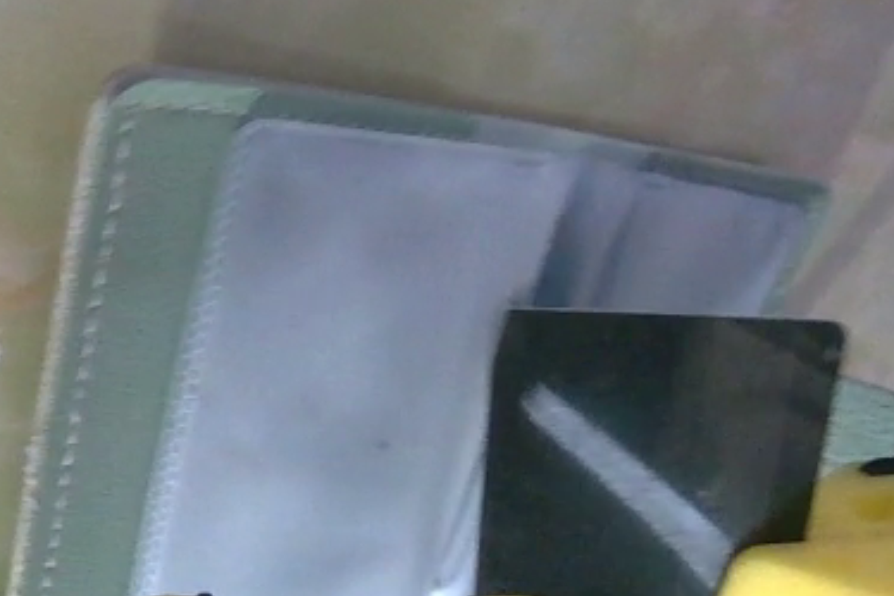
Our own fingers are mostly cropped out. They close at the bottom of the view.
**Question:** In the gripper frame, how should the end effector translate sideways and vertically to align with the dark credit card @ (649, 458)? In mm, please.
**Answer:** Right: 51 mm and down: 26 mm.

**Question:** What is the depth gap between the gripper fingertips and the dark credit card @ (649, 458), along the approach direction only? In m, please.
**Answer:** 0.053 m.

